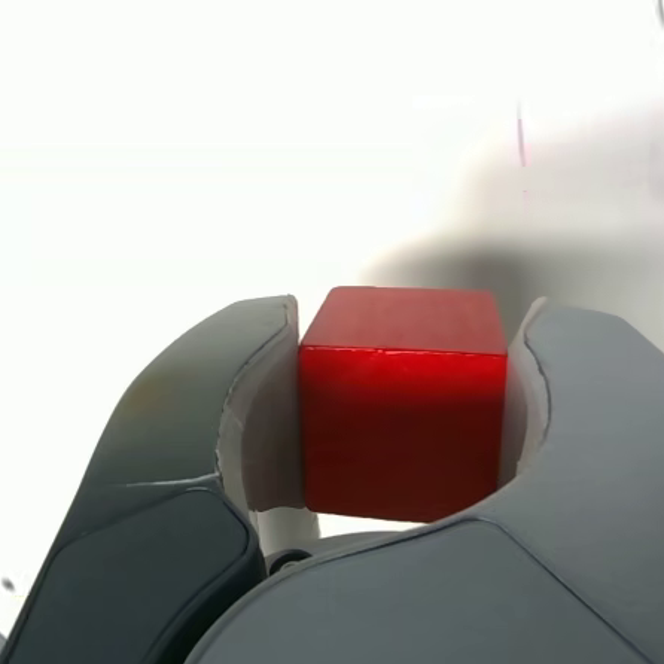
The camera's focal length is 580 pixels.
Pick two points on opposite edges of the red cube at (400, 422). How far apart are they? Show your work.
True span ≈ 5.2 cm
Edge pixels: (398, 520), (404, 289)
Span in the image = √((404 - 398)² + (520 - 289)²) = 231 px
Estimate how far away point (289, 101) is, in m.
0.236
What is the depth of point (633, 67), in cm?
21.0
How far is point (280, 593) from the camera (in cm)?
5.8
